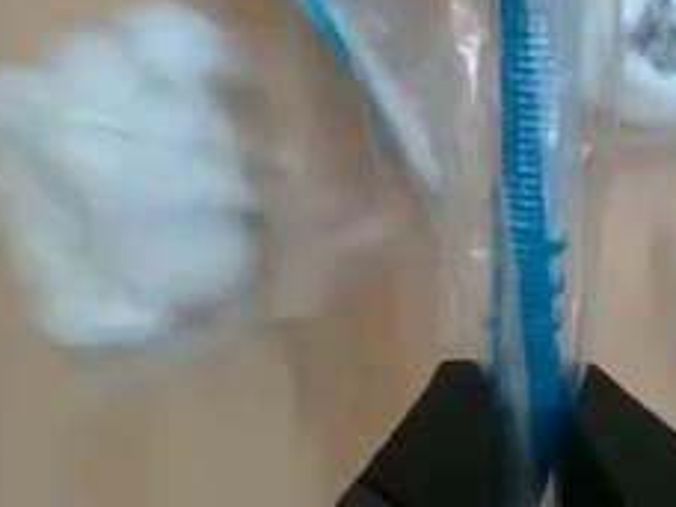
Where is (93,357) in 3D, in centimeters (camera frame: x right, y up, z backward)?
(-6.5, -2.8, -26.7)

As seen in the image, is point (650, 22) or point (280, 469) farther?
point (280, 469)

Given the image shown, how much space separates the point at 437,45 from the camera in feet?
0.892

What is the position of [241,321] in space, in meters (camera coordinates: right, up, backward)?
(-0.026, -0.019, -0.267)

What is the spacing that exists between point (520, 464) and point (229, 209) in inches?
7.22

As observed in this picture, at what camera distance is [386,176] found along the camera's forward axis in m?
0.269

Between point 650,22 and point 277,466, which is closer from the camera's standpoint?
point 650,22

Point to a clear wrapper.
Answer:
(517,87)

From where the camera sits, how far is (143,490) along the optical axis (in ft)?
0.868

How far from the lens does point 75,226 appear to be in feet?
0.883

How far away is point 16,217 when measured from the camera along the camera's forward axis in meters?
0.271

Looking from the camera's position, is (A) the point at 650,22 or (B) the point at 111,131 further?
(B) the point at 111,131

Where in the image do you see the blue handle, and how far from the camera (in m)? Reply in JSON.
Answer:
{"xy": [517, 398], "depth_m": 0.095}

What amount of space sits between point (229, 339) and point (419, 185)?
6.7 cm

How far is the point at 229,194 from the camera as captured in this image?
0.882 feet

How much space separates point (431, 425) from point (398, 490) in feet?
0.045

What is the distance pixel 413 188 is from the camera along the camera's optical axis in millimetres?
269

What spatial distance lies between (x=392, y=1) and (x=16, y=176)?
0.115 m

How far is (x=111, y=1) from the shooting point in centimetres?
27.5
